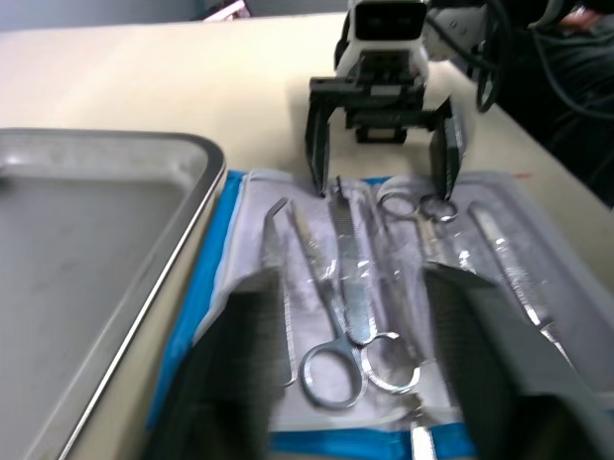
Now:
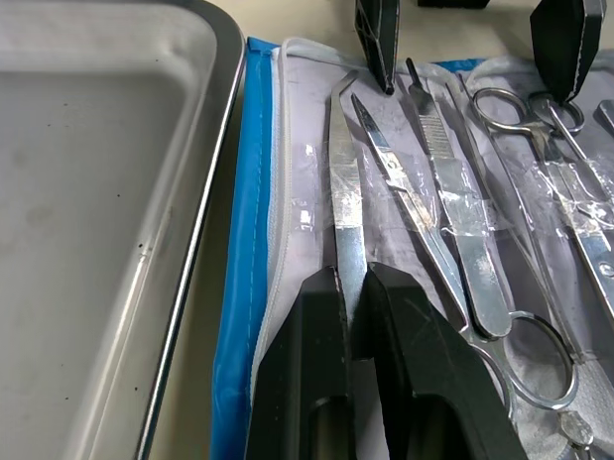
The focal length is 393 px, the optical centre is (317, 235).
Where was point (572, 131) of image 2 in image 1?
[447, 218]
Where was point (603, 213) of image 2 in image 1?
hidden
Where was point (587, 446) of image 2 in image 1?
[419, 413]
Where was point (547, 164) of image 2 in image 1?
[423, 239]
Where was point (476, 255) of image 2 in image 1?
[357, 295]
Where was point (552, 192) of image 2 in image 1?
[423, 257]
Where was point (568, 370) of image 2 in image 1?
[413, 368]
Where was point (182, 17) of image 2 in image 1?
[188, 147]
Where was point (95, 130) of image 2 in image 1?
[118, 215]
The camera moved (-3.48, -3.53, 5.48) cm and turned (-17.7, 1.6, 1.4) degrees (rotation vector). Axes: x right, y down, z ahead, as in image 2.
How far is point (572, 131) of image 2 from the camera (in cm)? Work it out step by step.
Match in image 1: (447, 218)
Lens distortion: small
Without the rotation = (447, 218) rotated by (17.7, -1.6, -1.4) degrees = (441, 88)
Shift in x = 441 − 572 = -131 px
Pixels from centre = 441 − 317 = 124 px
Depth = (focal length × move right − pixels from centre × move ahead) / shift = (393 × (-3.48) − 124 × 5.48) / (-131) = (-1367.64 − 679.52) / (-131) = -2047.16 / (-131) = 15.6 cm
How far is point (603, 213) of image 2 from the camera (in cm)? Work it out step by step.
Match in image 1: hidden, so can't triangulate
Estimated depth ≈ 13.0 cm
